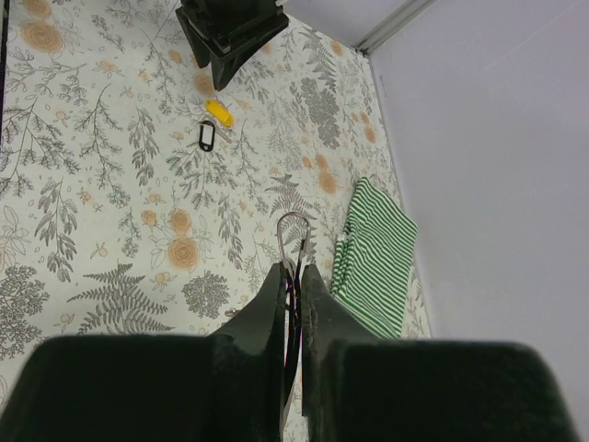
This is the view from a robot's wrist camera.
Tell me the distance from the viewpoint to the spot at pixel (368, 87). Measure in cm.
86.6

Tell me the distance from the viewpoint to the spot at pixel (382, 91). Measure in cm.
89.4

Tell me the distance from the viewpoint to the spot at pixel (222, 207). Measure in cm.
49.7

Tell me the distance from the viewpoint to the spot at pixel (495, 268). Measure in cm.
68.4

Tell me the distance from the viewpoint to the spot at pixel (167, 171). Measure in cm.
45.8

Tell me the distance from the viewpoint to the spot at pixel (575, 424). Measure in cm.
58.4

